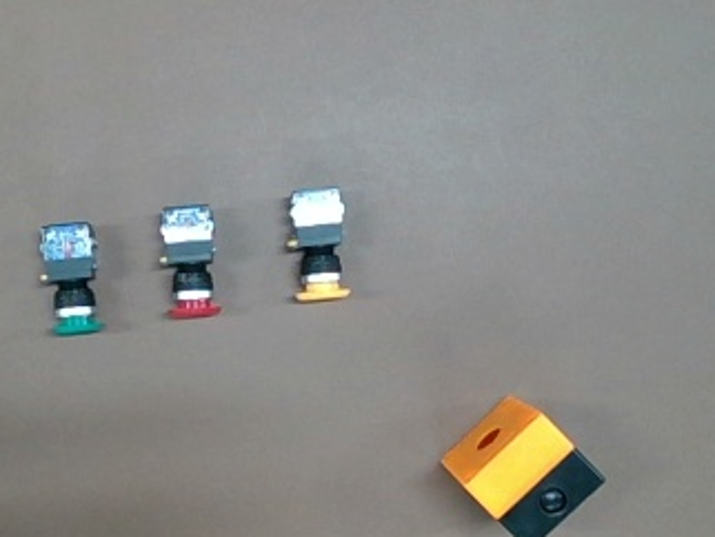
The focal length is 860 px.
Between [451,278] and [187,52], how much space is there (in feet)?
0.825

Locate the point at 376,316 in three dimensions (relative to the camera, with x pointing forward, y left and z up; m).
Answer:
(0.641, -0.013, -0.036)

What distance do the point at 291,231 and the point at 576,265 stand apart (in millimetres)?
209

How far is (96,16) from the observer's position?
61.0 centimetres

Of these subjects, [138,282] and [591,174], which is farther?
[591,174]

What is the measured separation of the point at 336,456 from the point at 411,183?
0.209 metres

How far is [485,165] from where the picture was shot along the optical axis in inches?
25.52

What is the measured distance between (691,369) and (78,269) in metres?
0.456

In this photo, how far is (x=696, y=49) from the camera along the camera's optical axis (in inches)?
26.18

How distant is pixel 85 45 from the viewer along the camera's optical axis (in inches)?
24.01

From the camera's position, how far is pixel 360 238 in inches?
25.13

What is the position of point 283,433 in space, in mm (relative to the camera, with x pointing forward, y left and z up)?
(634, 56, -124)

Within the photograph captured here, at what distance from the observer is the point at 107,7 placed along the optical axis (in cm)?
61.1

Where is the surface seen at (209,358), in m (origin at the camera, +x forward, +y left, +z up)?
(0.626, 0.109, -0.067)

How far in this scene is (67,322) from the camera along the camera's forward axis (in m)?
0.589

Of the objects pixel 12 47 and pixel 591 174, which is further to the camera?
pixel 591 174

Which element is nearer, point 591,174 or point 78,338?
point 78,338

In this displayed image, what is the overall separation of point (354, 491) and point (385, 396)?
0.250ft

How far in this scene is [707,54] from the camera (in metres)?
0.666

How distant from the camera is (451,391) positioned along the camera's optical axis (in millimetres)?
649

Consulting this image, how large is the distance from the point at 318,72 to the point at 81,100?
0.564 feet
